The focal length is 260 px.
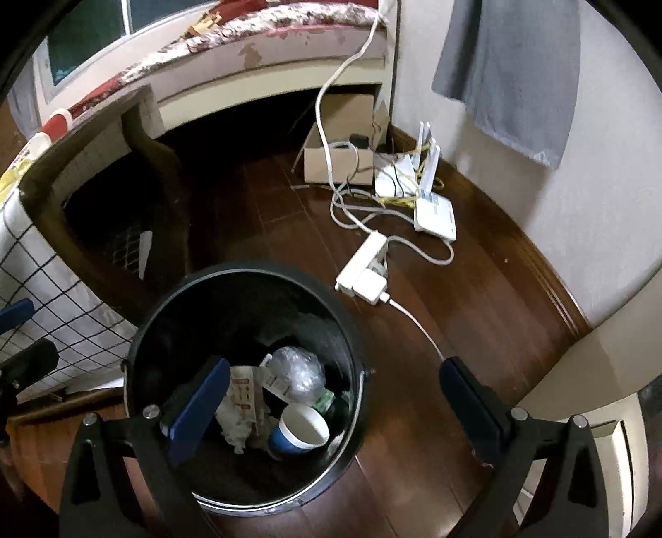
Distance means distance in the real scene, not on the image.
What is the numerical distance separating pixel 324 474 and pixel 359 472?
0.845ft

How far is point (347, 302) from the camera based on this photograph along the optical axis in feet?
1.619

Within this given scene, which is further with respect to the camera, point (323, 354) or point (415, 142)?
point (415, 142)

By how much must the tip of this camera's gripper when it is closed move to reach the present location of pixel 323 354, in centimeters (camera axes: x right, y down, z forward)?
(-1.5, 5.9, 21.2)

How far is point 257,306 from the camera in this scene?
0.306 m

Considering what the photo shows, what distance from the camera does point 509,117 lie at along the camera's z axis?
0.252 meters

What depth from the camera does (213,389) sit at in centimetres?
8.8

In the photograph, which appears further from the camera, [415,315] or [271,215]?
[271,215]

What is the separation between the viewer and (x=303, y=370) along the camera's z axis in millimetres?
340

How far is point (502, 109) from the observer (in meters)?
0.256

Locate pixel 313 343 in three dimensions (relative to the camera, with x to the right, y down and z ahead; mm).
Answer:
(-27, 79, 339)

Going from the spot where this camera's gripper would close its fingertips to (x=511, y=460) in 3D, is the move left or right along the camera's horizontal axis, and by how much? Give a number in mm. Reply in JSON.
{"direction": "right", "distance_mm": 49}

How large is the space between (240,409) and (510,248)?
0.683m

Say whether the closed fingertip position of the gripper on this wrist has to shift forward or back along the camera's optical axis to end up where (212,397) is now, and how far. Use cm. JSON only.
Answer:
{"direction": "back", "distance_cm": 4.3}

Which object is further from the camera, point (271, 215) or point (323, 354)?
point (271, 215)

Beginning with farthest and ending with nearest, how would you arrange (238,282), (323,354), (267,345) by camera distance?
1. (267,345)
2. (323,354)
3. (238,282)

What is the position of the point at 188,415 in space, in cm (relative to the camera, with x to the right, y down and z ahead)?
(-4.9, 4.4, 6.7)

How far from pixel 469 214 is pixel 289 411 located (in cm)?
65.8

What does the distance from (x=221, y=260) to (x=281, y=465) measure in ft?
1.515

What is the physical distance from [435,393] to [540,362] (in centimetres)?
27.2

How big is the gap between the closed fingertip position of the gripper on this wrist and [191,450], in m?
0.085

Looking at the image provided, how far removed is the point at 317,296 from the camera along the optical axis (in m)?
0.226

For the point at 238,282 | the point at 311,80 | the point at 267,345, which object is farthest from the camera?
the point at 311,80

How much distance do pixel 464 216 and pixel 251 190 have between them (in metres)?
0.633

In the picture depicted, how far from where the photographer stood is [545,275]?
0.454 metres

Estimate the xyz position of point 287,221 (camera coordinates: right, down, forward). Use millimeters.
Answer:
(-117, -162, 628)

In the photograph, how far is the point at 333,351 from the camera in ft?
1.013
